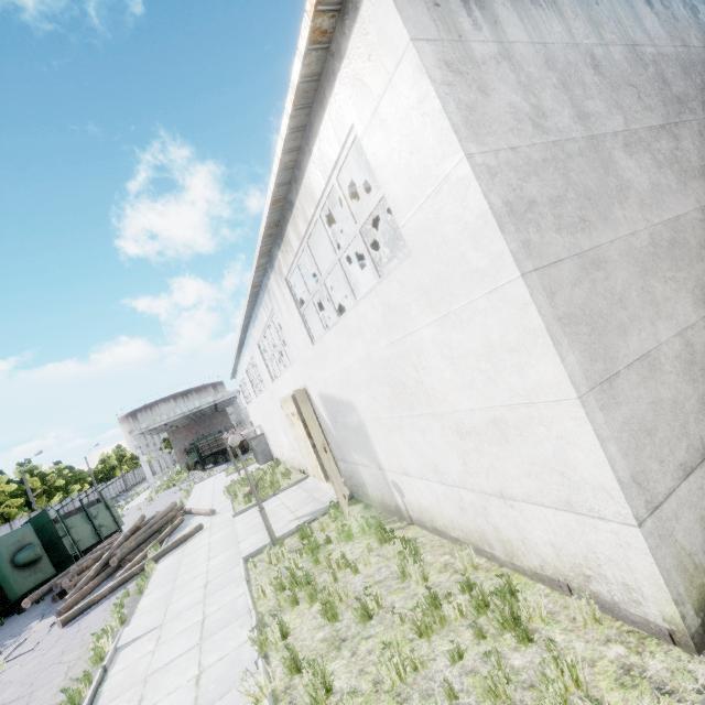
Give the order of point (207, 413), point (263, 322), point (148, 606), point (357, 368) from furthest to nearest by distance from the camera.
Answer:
point (207, 413) > point (263, 322) > point (148, 606) > point (357, 368)

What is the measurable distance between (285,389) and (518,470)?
1173 centimetres

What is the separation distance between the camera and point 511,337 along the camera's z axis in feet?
12.8

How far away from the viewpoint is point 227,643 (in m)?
6.62

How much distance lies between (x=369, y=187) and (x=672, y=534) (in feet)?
30.5

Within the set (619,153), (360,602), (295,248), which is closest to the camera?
(619,153)

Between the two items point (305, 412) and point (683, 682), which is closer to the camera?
point (683, 682)

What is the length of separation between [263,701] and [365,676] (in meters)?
1.44

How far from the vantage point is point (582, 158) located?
4352 millimetres

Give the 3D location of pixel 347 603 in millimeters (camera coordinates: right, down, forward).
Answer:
(-89, 4482, 6305)

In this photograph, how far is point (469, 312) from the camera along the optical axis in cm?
432

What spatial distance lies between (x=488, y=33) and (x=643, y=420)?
4.78 metres

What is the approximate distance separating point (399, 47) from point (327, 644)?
811 centimetres

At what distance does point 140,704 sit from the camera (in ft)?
19.6

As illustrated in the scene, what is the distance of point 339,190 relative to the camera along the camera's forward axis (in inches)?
238

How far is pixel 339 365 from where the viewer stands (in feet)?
28.5

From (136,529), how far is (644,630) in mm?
20210

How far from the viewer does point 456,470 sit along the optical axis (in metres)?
5.78

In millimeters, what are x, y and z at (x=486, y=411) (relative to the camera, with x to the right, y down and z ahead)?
(1772, 780, 4668)

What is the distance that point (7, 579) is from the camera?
1498 centimetres

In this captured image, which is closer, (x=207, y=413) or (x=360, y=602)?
(x=360, y=602)

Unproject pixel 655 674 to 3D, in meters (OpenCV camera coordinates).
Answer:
(2.85, 3.02, 3.30)

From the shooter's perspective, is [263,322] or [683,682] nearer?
[683,682]
